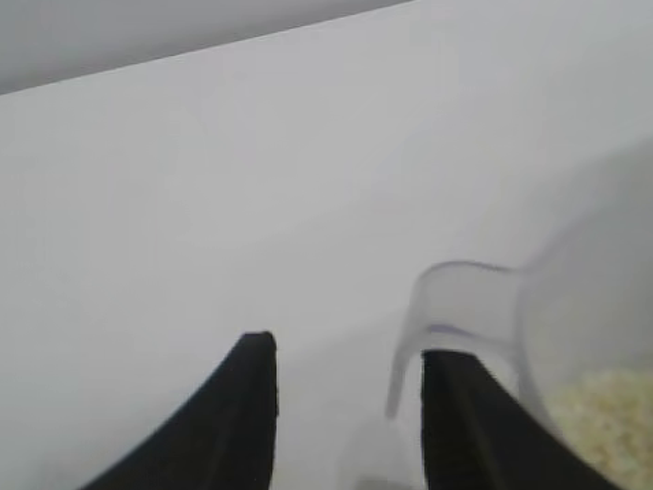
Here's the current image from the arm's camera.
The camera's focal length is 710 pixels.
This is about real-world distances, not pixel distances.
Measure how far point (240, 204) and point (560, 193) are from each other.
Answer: 11.4 centimetres
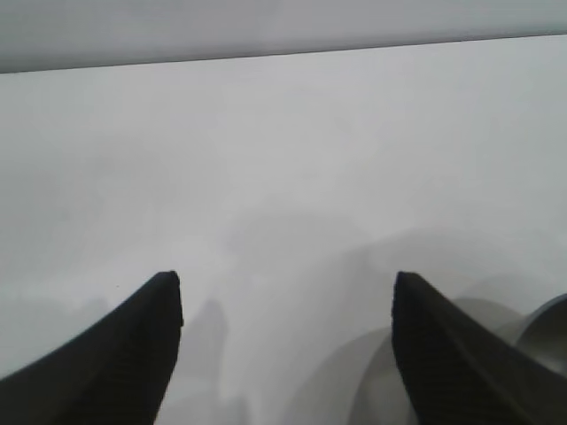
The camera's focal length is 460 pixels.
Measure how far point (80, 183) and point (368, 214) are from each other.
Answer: 19.2 centimetres
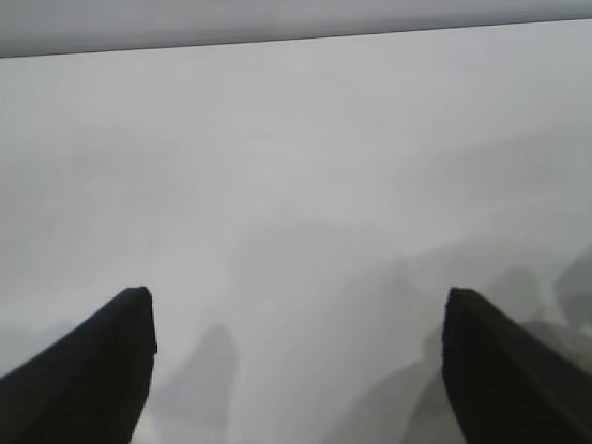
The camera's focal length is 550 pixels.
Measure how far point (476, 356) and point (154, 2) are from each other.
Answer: 27.2 centimetres
